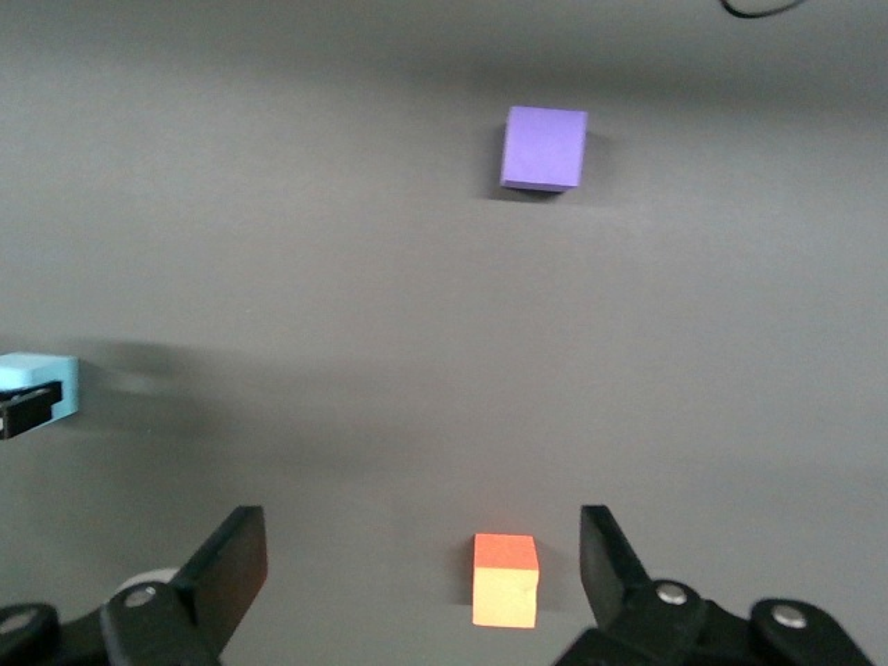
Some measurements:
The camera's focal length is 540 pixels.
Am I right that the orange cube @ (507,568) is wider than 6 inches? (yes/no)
no

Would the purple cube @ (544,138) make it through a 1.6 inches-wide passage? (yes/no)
no

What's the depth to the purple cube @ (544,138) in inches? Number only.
17.6

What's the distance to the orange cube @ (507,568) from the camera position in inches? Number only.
20.2

